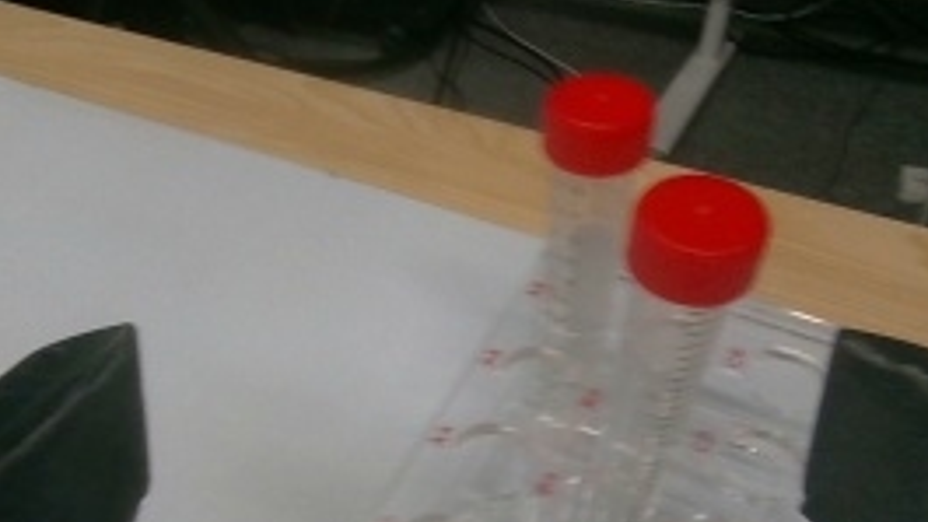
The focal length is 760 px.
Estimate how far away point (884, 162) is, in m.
1.322
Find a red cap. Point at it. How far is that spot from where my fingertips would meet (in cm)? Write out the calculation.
Where the fingertips would meet: pixel (458, 365), depth ≈ 11.2 cm
Red cap: pixel (702, 225), depth ≈ 11.6 cm
Ahead = object depth - fingertip depth = 11.6 - 11.2 = 0.4 cm
Right of the fingertips ≈ 3.8 cm
Down from the fingertips ≈ -2.1 cm
Straight-line distance = √(ahead² + right² + down²) = √(0.4² + 3.8² + (-2.1)²) = 4.4 cm
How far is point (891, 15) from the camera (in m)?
1.645
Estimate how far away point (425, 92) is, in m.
1.586
